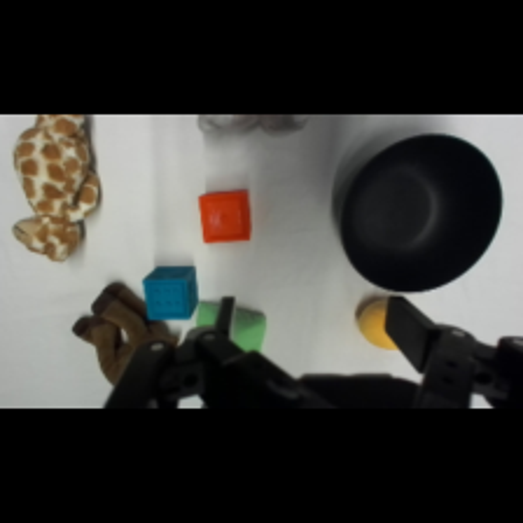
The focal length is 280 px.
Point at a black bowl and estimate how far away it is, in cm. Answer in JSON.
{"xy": [423, 211], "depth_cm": 36.7}
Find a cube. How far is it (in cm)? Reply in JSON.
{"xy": [171, 293], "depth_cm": 35.8}
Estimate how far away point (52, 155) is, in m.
0.295
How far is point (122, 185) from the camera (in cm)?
36.7
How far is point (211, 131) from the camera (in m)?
0.346
